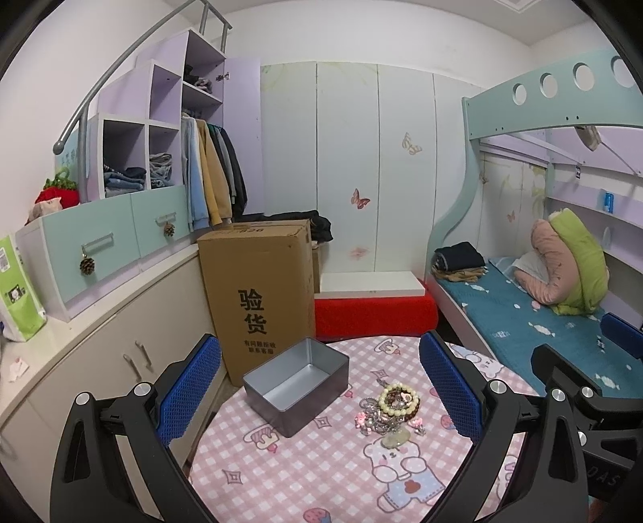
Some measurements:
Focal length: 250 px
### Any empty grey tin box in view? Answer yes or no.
Yes.

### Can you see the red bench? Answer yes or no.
Yes.

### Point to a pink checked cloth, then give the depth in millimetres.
(322, 475), 232 millimeters

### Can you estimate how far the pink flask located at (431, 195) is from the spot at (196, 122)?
No pink flask visible.

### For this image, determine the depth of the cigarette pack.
Cigarette pack not visible.

